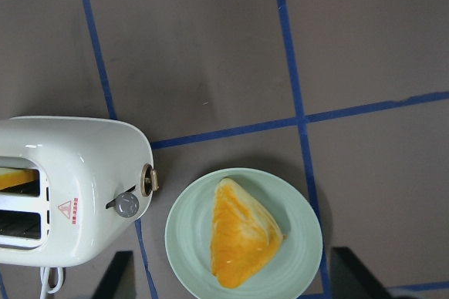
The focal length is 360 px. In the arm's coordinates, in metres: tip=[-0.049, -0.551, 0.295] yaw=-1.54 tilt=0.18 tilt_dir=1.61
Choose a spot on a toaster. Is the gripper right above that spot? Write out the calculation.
Toaster: pixel (53, 220)
Where the gripper would land: (255, 148)
Gap right in the image ≈ -0.177 m
Gap up in the image ≈ -0.041 m
Image right, in the arm's axes = (cos(yaw), sin(yaw)) = (cos(-1.54), sin(-1.54)) = (0.031, -1.000)
Image up, in the arm's axes = (-sin(yaw), cos(yaw)) = (1.000, 0.031)
Move = gap right · image right + gap up · image up = -0.177 · (0.031, -1.000) + (-0.041) · (1.000, 0.031) = (-0.046, 0.176) m
Target = tip + move = (-0.049, -0.551) + (-0.046, 0.176) = (-0.095, -0.375) m
Length of the move = √((-0.046)² + 0.176²) = 0.182 m
Lined up (within 0.02 m)? 0.182 ≥ 0.02, so no
